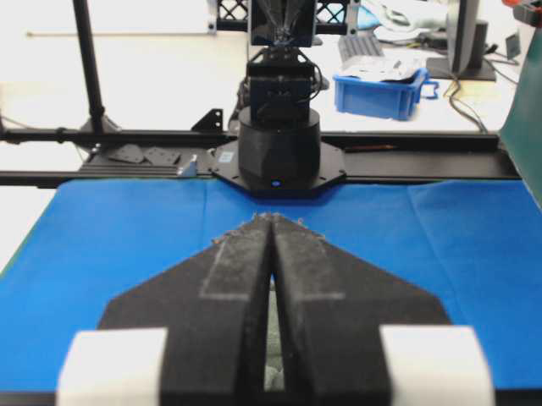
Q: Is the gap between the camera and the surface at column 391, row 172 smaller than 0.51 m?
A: no
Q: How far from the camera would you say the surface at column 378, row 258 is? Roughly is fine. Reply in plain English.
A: 0.64 m or so.
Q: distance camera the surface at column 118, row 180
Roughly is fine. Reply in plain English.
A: About 0.80 m from the camera.
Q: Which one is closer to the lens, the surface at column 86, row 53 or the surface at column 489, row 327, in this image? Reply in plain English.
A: The surface at column 489, row 327 is the nearer one.
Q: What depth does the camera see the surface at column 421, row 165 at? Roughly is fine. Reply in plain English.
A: Estimated at 0.86 m.
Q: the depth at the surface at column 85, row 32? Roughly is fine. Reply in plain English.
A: It's 0.85 m away.
